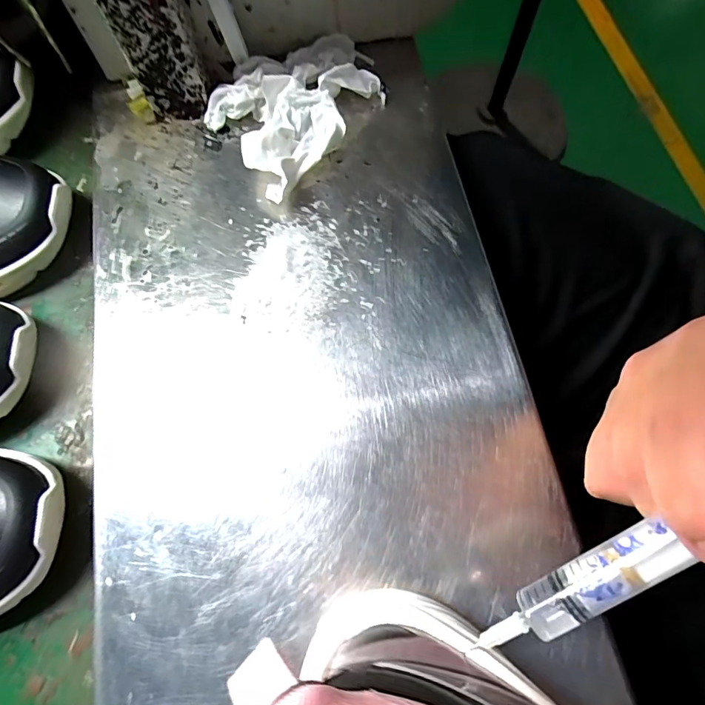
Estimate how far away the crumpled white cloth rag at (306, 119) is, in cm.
29.0
